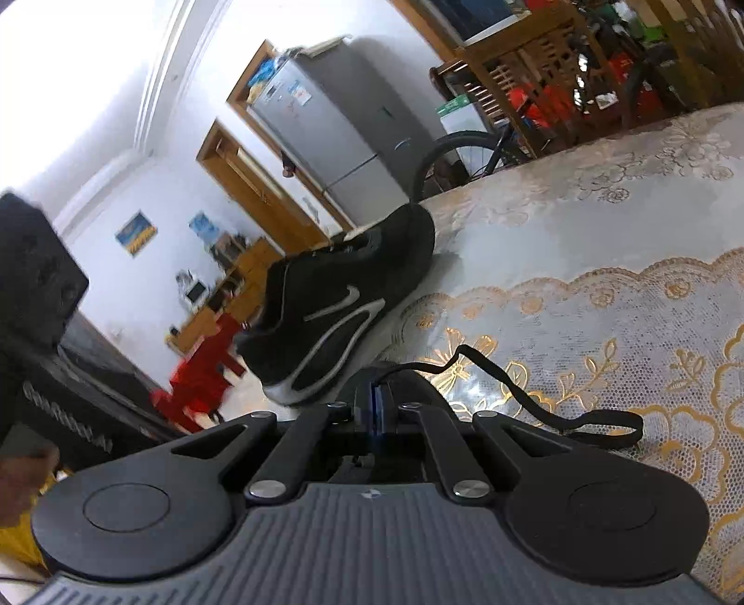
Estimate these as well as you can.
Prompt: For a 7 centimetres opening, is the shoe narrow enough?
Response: no

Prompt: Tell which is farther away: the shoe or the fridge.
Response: the fridge

